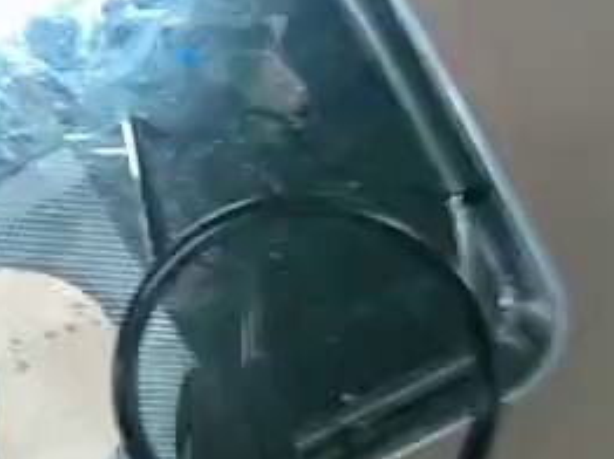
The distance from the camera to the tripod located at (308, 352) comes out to 0.327 metres.
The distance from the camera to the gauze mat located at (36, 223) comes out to 0.303 metres.
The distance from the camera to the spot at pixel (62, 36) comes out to 0.296 metres.
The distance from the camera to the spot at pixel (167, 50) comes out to 0.302 metres.
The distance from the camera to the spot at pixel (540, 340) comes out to 0.326 metres.
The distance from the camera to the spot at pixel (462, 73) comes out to 0.314 metres.
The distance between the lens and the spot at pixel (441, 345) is 0.331 metres.
